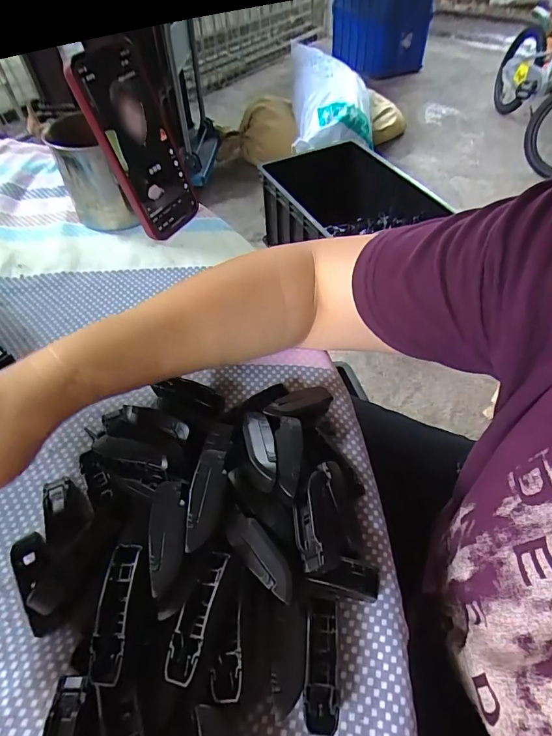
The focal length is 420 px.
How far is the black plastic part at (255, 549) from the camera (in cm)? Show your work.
Opposite edges: (229, 515), (292, 597)
Real size parallel to the image plane ≈ 5.4 cm
Size in the image = √((292 - 229)² + (597 - 515)²) = 103 px
Depth = focal length · real size / size in the image = 420 · 5.4 / 103 = 22.0 cm
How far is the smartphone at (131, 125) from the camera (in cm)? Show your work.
Opposite edges: (92, 46), (182, 227)
Real size parallel to the image plane ≈ 19.0 cm
Size in the image = √((182 - 92)² + (227 - 46)²) = 202 px
Depth = focal length · real size / size in the image = 420 · 19.0 / 202 = 39.5 cm
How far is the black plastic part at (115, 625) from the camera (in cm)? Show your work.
Opposite edges: (125, 544), (100, 687)
Real size parallel to the image plane ≈ 6.7 cm
Size in the image = √((125 - 100)² + (687 - 544)²) = 145 px
Depth = focal length · real size / size in the image = 420 · 6.7 / 145 = 19.4 cm
